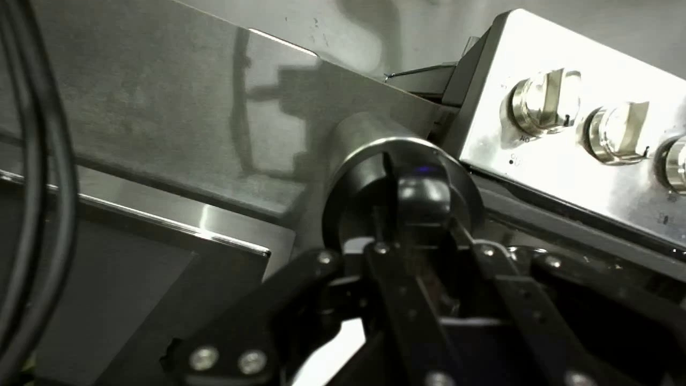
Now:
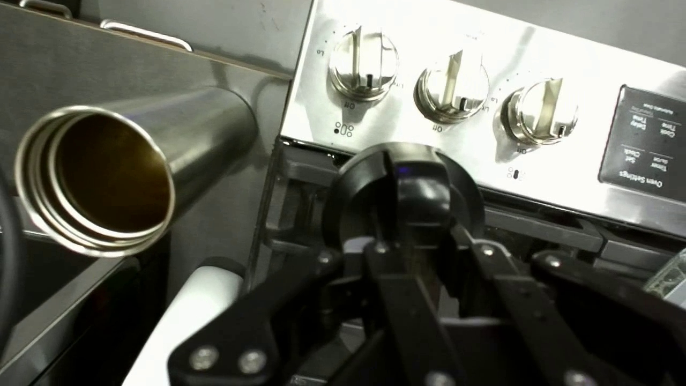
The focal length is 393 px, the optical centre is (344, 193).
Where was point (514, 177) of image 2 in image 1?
[664, 222]
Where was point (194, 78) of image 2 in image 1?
[350, 94]
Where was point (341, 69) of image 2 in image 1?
[530, 105]
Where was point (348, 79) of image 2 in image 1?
[537, 116]
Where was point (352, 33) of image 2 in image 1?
[548, 73]
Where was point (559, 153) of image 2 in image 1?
out of view
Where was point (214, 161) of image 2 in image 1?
hidden
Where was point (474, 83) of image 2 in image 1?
[655, 133]
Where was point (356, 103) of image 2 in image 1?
[531, 137]
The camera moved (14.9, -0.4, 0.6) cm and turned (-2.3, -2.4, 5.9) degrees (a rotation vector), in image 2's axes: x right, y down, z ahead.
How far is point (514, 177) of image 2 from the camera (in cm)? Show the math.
In image 1: (664, 222)
Lens distortion: small
With the camera's turn undone = (664, 222) rotated by (2.3, 2.4, -5.9) degrees = (693, 172)
Disparity in x = 693 - 514 = 179 px
Pixels from centre = 693 - 344 = 349 px
Depth = (focal length × move right - pixels from centre × move ahead) / disparity = (393 × 14.9 - 349 × 0.6) / 179 = (5855.7 - 209.4) / 179 = 5646.3 / 179 = 31.5 cm
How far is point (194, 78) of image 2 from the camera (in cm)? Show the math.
In image 1: (350, 94)
Lens distortion: small
With the camera's turn undone = (350, 94) rotated by (2.3, 2.4, -5.9) degrees = (355, 76)
Disparity in x = 355 - 194 = 161 px
Pixels from centre = 355 - 344 = 11 px
Depth = (focal length × move right - pixels from centre × move ahead) / disparity = (393 × 14.9 - 11 × 0.6) / 161 = (5855.7 - 6.6) / 161 = 5849.1 / 161 = 36.3 cm
